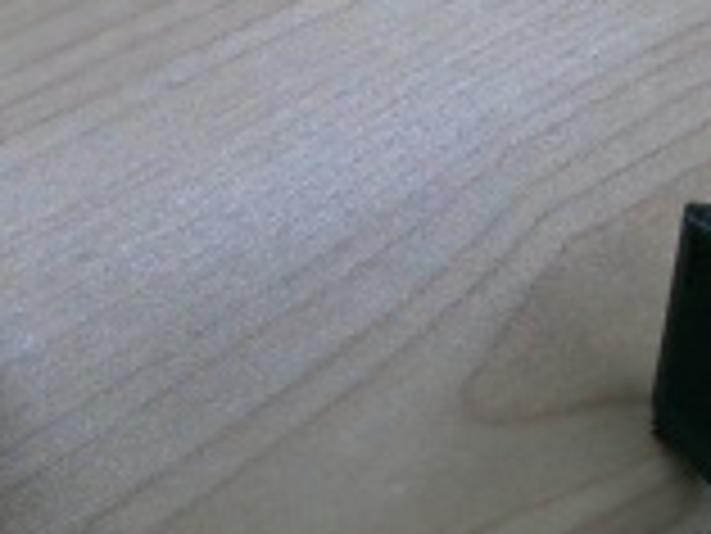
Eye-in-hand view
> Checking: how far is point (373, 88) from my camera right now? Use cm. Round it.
That's 12 centimetres.
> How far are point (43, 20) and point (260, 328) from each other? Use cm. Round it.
Somewhere around 5 centimetres.
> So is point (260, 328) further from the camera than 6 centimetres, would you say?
yes
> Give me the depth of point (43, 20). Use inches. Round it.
Somewhere near 5 inches.
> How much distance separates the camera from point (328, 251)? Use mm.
That's 112 millimetres.
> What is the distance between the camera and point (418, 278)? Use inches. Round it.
Estimated at 4 inches.
